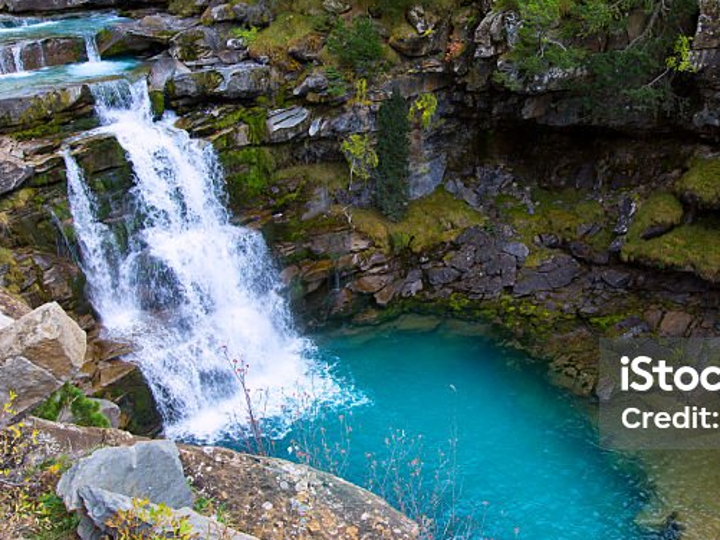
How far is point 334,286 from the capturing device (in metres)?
27.4

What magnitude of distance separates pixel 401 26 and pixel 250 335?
1294 centimetres

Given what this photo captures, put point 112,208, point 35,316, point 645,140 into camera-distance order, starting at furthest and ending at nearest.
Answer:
1. point 645,140
2. point 112,208
3. point 35,316

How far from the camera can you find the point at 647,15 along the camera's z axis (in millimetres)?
25124

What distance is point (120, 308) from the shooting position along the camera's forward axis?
23.2 metres

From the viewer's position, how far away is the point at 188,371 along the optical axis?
2294 centimetres

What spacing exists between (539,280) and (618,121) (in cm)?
682

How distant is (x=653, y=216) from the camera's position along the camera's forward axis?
25.8 m

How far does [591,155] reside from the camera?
28.8 meters

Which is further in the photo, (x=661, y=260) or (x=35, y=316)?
(x=661, y=260)

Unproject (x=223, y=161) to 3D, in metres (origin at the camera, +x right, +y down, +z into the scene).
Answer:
(-4.54, -3.77, 25.35)

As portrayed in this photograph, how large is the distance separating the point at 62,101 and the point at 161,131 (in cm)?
293

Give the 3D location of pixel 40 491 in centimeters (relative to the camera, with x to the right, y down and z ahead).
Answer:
(-406, 285, 1021)

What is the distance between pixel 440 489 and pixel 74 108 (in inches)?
624

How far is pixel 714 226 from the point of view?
81.6ft

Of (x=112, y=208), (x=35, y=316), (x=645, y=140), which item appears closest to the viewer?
(x=35, y=316)

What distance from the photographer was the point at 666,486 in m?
19.1

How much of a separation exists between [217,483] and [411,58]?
20.1 m

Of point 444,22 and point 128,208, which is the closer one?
point 128,208

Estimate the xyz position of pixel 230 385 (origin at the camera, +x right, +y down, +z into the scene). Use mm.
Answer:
(-3923, 3581, 23690)

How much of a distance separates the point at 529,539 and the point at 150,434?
35.6 ft

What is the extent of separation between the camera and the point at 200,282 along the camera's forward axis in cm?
2440
